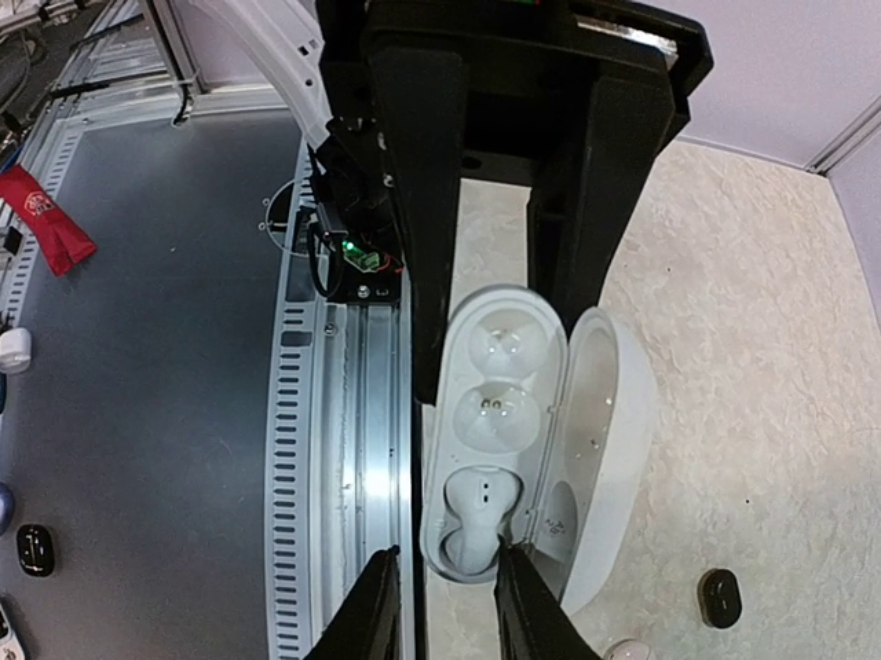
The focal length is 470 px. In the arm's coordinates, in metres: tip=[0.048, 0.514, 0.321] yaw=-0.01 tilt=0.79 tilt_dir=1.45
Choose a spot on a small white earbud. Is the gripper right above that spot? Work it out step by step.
Small white earbud: at (482, 494)
Spot straight below the gripper: (448, 570)
Offset right in the image ≈ 0.006 m
Offset up in the image ≈ 0.017 m
Image right, in the arm's axes = (cos(yaw), sin(yaw)) = (cos(-0.01), sin(-0.01)) = (1.000, -0.010)
Image up, in the arm's axes = (-sin(yaw), cos(yaw)) = (0.010, 1.000)
Move = offset right * image right + offset up * image up = 0.006 * (1.000, -0.010) + 0.017 * (0.010, 1.000) = (0.006, 0.017) m
Goal = tip + move = (0.048, 0.514) + (0.006, 0.017) = (0.054, 0.531) m
Length of the move = sqrt(0.006^2 + 0.017^2) = 0.018 m
Lined up (within 0.02 m)? 0.018 < 0.02, so yes
